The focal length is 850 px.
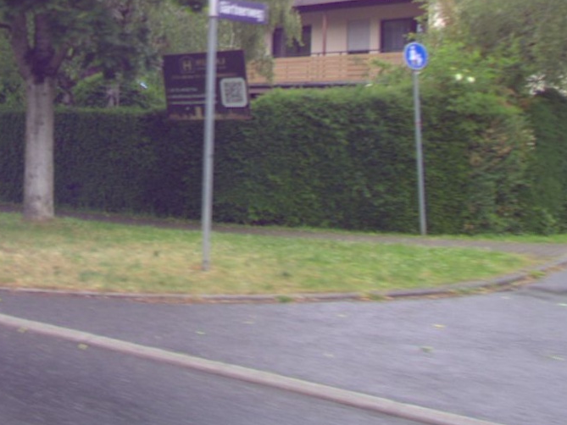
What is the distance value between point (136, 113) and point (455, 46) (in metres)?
6.62

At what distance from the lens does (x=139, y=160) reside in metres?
15.9

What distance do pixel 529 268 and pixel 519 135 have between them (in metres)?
7.12

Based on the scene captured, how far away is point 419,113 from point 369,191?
1.62 meters

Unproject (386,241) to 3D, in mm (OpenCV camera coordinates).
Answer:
(1425, 385, 13254)

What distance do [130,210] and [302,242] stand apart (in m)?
4.99

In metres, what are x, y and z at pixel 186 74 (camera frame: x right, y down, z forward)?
(-1.71, -2.40, 15.17)

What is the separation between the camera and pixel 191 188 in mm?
15288

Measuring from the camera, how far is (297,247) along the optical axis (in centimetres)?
1143

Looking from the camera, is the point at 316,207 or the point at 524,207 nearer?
the point at 316,207

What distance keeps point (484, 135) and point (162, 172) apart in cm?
578

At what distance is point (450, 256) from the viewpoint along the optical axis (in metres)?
10.5

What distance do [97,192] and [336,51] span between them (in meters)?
15.0

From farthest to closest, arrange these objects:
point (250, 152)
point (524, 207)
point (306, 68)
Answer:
point (306, 68) > point (524, 207) > point (250, 152)

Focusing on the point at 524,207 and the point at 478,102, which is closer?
the point at 478,102

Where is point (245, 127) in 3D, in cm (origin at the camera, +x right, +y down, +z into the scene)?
(-65, -142, 1491)

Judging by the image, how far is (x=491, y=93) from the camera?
647 inches

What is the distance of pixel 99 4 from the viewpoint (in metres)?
9.60

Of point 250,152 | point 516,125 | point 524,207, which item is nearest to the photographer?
point 250,152

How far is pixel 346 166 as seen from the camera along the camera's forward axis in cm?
1531

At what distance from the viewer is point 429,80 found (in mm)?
16941

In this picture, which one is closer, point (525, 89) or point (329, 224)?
point (329, 224)

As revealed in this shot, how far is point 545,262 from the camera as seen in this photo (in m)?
10.4
